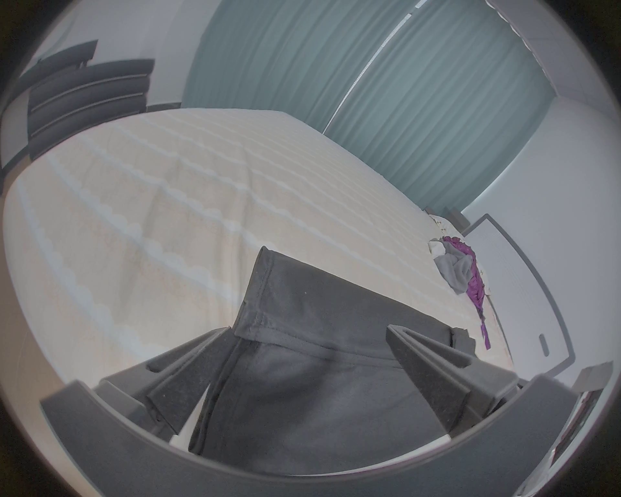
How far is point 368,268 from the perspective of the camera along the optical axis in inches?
11.15

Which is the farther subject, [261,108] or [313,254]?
[261,108]

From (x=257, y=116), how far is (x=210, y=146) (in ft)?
1.73

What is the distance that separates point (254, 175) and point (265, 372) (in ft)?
0.97

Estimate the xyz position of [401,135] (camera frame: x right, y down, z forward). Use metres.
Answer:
(0.804, -1.000, 1.196)

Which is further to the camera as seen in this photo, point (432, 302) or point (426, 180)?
point (426, 180)

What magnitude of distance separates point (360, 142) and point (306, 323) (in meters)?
1.62

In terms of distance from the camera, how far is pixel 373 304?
0.702ft

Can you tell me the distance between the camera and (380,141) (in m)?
1.28

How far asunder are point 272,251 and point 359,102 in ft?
5.23

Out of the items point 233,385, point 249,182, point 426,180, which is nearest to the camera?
point 233,385

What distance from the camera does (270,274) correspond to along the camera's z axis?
0.526 ft

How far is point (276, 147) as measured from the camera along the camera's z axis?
432 mm

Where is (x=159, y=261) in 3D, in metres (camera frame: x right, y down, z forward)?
(-0.137, 0.012, 0.121)

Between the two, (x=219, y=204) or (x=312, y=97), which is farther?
(x=312, y=97)

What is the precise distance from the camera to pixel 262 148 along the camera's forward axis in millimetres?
383

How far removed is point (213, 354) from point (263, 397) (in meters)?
0.06

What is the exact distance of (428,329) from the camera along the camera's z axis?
0.24 meters

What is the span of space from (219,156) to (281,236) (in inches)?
8.28

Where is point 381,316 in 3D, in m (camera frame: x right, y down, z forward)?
(0.096, 0.091, 0.207)

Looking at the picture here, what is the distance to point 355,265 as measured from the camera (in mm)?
270

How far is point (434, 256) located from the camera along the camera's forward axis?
548mm

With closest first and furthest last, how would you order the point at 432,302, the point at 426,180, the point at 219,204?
the point at 219,204 → the point at 432,302 → the point at 426,180
